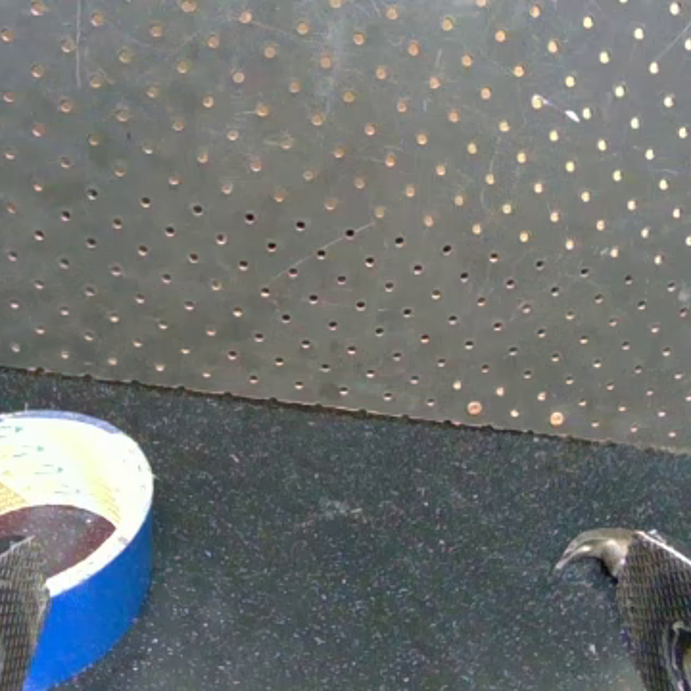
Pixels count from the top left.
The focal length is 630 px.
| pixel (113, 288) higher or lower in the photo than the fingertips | higher |
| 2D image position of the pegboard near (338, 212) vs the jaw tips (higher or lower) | higher |
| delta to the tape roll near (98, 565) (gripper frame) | left 0.075m, down 0.077m, forward 0.066m |
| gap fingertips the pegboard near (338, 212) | 0.244m |
